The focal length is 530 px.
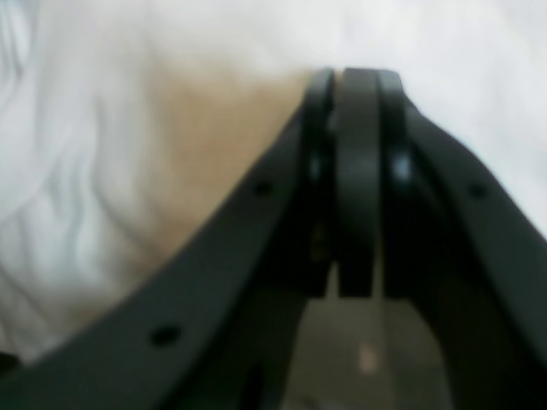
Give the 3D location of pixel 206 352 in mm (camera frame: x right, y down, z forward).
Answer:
(-7, 16, 61)

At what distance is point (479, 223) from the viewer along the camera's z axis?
0.07 metres

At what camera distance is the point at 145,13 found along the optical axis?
0.16 metres

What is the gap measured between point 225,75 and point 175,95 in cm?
1.8

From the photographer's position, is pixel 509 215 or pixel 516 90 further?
pixel 516 90

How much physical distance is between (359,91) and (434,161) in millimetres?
25

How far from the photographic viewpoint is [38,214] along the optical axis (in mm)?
185

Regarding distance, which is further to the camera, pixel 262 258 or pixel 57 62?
pixel 57 62

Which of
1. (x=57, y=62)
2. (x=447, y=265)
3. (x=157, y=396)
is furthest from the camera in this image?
(x=57, y=62)

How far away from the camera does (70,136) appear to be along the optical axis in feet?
0.57

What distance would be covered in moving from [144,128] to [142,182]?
0.02m

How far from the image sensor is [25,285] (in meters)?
0.19

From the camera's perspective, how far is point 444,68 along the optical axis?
13.0 cm

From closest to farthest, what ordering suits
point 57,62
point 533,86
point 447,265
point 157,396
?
point 157,396 < point 447,265 < point 533,86 < point 57,62

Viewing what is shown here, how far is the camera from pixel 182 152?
169 mm

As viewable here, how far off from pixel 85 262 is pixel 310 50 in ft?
0.33

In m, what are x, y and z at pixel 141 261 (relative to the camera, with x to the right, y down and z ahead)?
(-0.041, 0.017, 0.182)

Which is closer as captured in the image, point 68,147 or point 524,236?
point 524,236

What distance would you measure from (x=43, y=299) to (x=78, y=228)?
0.03m

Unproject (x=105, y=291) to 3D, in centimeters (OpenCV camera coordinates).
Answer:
(-5.3, 2.7, 18.7)

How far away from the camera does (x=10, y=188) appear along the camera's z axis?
18.5 cm

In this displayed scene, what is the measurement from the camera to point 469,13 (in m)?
0.12

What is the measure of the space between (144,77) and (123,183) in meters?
0.03
